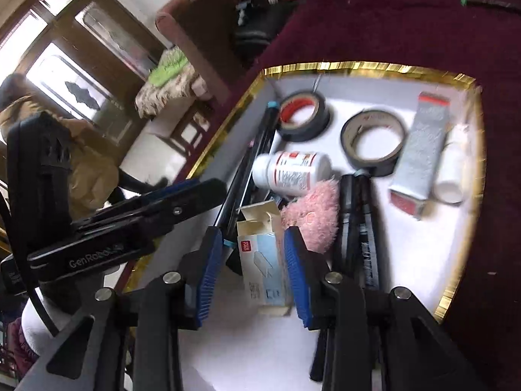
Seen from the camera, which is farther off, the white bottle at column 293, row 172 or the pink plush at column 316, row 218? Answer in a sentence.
Seen from the camera, of the white bottle at column 293, row 172 and the pink plush at column 316, row 218 the further one is the white bottle.

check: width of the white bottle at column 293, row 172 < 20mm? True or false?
false

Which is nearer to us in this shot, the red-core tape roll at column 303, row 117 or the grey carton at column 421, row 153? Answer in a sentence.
Of the red-core tape roll at column 303, row 117 and the grey carton at column 421, row 153, the camera is closer to the grey carton.

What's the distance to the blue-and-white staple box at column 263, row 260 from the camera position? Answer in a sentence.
The estimated depth of the blue-and-white staple box at column 263, row 260 from the camera is 14.8cm.

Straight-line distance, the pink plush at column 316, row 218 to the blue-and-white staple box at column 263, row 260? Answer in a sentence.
The Euclidean distance from the pink plush at column 316, row 218 to the blue-and-white staple box at column 263, row 260 measures 4.4cm.

